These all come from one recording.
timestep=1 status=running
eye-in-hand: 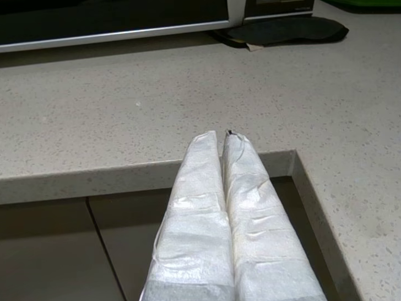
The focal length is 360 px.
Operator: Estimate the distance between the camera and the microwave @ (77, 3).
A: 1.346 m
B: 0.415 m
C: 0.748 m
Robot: B
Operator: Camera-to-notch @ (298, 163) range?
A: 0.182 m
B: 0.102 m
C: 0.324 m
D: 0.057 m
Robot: C
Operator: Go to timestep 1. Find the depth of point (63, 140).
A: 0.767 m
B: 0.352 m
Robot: B
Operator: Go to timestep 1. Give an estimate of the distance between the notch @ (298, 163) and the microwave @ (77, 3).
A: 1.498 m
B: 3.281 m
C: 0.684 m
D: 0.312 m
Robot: D
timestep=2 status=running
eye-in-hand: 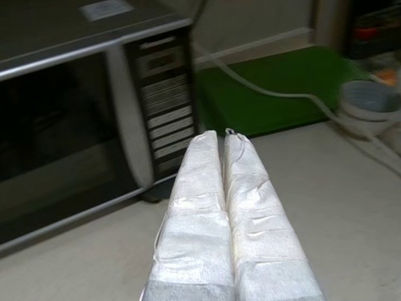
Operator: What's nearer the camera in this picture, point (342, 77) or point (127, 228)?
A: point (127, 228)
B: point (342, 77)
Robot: A
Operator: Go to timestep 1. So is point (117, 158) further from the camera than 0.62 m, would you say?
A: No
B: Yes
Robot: A
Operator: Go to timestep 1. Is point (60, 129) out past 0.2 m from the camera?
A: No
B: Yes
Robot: B
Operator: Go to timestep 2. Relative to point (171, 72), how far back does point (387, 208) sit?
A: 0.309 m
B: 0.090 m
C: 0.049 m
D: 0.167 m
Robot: B
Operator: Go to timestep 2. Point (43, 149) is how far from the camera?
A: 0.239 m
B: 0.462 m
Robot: B
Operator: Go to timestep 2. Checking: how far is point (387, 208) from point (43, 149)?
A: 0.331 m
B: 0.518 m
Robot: B
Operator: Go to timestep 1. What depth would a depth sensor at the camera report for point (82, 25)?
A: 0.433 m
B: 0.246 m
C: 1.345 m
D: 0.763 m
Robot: A
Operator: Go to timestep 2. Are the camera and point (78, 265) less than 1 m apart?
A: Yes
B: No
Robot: A
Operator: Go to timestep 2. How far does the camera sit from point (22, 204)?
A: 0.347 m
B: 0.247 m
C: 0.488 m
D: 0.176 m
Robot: C
